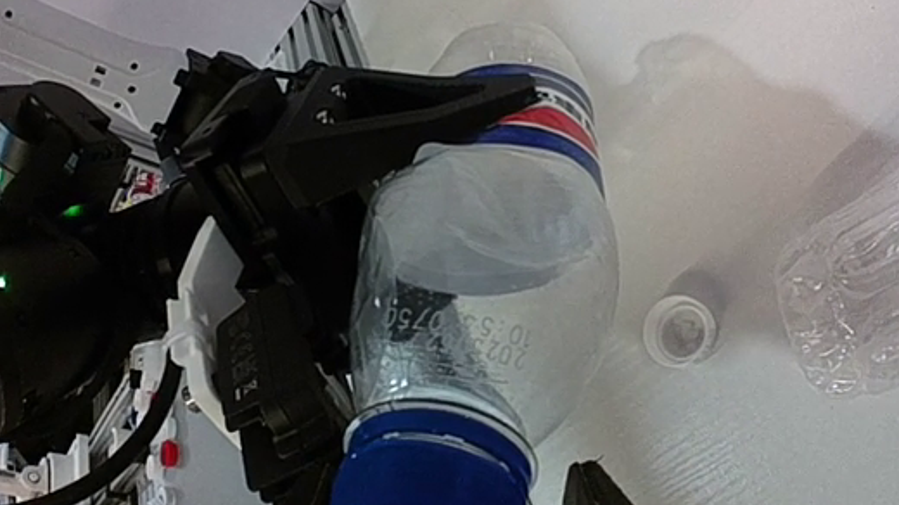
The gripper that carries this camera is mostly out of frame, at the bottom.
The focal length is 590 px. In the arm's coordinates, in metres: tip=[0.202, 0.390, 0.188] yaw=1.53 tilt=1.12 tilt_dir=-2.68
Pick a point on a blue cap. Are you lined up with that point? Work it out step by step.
Blue cap: pixel (429, 495)
Where the gripper would land if lowered vertically: (452, 494)
Offset right in the image: about 0.012 m (as if seen from straight overhead; perspective puts the point's pixel left of the landing spot)
Offset up in the image: about 0.000 m
Image right, in the arm's axes = (cos(yaw), sin(yaw)) = (cos(1.53), sin(1.53)) = (0.041, 0.999)
Image up, in the arm's axes = (-sin(yaw), cos(yaw)) = (-0.999, 0.041)
Move = offset right * image right + offset up * image up = 0.012 * (0.041, 0.999) + 0.000 * (-0.999, 0.041) = (0.000, 0.012) m
Target = tip + move = (0.202, 0.390) + (0.000, 0.012) = (0.202, 0.402) m
Length of the move = sqrt(0.000^2 + 0.012^2) = 0.012 m
Lined up (within 0.02 m)? 0.012 < 0.02, so yes
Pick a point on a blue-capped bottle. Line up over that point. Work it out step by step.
Blue-capped bottle: pixel (490, 262)
Where the gripper would land if lowered vertically: (452, 494)
Offset right in the image: about 0.001 m
Offset up in the image: about 0.046 m
Image right, in the arm's axes = (cos(yaw), sin(yaw)) = (cos(1.53), sin(1.53)) = (0.041, 0.999)
Image up, in the arm's axes = (-sin(yaw), cos(yaw)) = (-0.999, 0.041)
Move = offset right * image right + offset up * image up = 0.001 * (0.041, 0.999) + 0.046 * (-0.999, 0.041) = (-0.046, 0.003) m
Target = tip + move = (0.202, 0.390) + (-0.046, 0.003) = (0.156, 0.393) m
Length of the move = sqrt((-0.046)^2 + 0.003^2) = 0.046 m
Lined up before the move (within 0.02 m)? 0.046 >= 0.02, so no
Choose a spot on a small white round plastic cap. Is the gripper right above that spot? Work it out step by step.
Small white round plastic cap: pixel (682, 329)
Where the gripper would land if lowered vertically: (452, 494)
Offset right in the image: about -0.026 m (as if seen from straight overhead; perspective puts the point's pixel right of the landing spot)
Offset up in the image: about 0.060 m
Image right, in the arm's axes = (cos(yaw), sin(yaw)) = (cos(1.53), sin(1.53)) = (0.041, 0.999)
Image up, in the arm's axes = (-sin(yaw), cos(yaw)) = (-0.999, 0.041)
Move = offset right * image right + offset up * image up = -0.026 * (0.041, 0.999) + 0.060 * (-0.999, 0.041) = (-0.061, -0.024) m
Target = tip + move = (0.202, 0.390) + (-0.061, -0.024) = (0.141, 0.366) m
Length of the move = sqrt((-0.061)^2 + (-0.024)^2) = 0.066 m
Lined up (within 0.02 m)? 0.066 >= 0.02, so no
